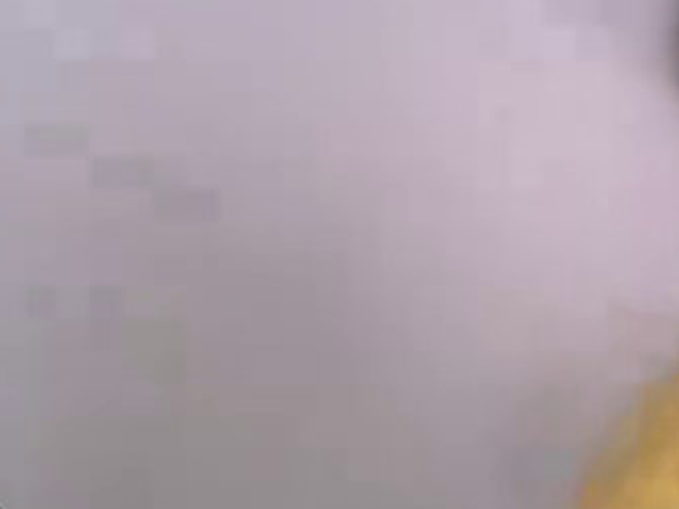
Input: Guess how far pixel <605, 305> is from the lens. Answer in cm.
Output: About 16 centimetres.
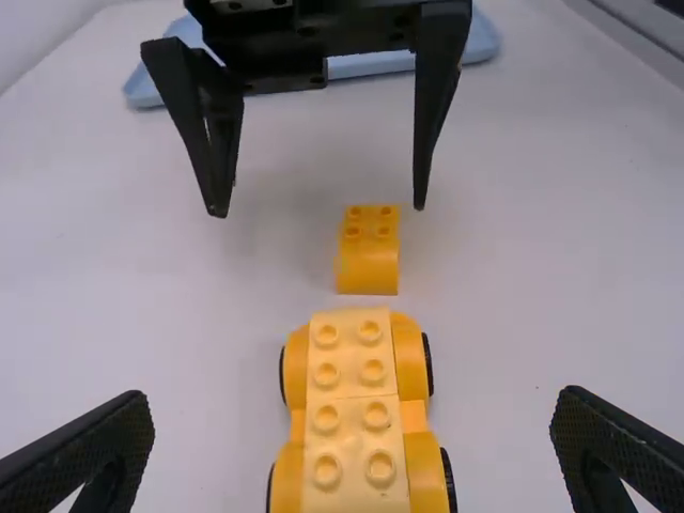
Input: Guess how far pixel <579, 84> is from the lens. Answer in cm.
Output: About 35 centimetres.
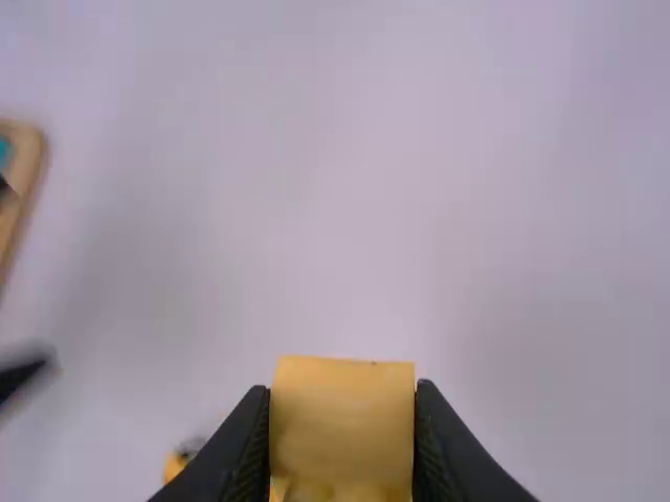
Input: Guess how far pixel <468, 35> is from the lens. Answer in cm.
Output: About 27 centimetres.
